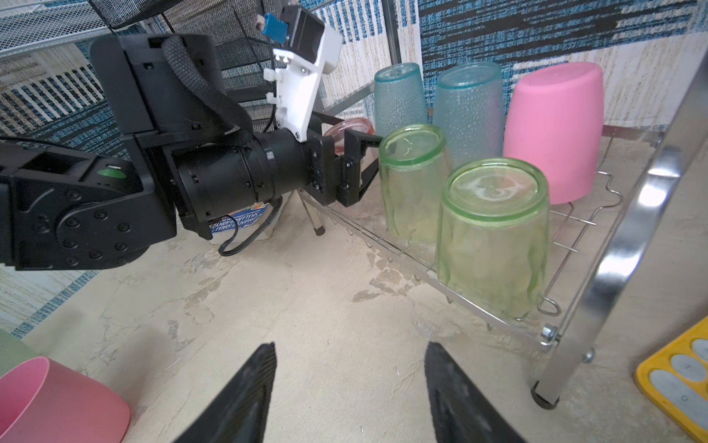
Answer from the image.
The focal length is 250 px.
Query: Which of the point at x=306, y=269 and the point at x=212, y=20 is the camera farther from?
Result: The point at x=212, y=20.
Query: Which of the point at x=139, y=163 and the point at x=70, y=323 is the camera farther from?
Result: The point at x=70, y=323.
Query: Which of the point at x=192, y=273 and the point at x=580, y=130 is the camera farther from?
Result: The point at x=192, y=273.
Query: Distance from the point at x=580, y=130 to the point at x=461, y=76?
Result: About 11.0 centimetres.
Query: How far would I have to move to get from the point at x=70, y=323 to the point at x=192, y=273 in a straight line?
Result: About 22.5 centimetres.
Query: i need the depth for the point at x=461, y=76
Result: About 24.5 centimetres.
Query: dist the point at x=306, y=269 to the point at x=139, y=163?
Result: About 23.1 centimetres.
